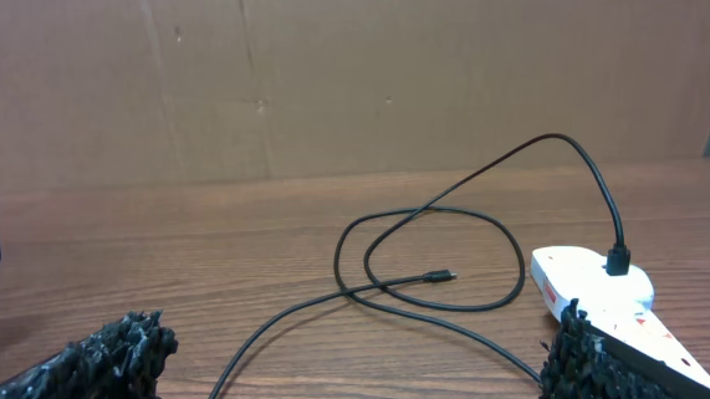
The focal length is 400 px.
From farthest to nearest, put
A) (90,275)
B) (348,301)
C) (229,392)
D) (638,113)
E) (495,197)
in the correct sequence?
(638,113)
(495,197)
(90,275)
(348,301)
(229,392)

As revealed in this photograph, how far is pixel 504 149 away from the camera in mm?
618

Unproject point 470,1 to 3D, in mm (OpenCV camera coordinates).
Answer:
(155, -265, 529)

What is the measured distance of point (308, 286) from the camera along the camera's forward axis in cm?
40.2

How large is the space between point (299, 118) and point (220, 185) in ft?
0.545

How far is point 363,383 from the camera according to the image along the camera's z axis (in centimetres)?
29.8

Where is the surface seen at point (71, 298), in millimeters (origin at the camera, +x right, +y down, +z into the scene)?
(-289, 101, 415)

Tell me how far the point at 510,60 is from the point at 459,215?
242mm

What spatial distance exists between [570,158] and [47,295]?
27.66 inches

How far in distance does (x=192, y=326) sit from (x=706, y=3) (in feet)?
2.415

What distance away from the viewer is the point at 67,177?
0.674m

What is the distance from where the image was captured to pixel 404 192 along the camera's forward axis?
1.868 feet

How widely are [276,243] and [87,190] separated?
40.7 cm

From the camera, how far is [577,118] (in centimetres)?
59.2

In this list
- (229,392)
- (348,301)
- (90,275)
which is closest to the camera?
(229,392)

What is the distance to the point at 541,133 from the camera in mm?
604

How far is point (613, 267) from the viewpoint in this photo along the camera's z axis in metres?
0.290

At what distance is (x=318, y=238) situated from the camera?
0.479 metres

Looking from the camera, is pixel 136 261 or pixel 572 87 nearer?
pixel 136 261

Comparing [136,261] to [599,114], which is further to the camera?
[599,114]

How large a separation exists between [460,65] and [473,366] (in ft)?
1.360

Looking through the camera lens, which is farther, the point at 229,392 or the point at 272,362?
the point at 272,362

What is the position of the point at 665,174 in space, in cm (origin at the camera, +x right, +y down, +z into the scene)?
(43.9, -3.5, 55.9)
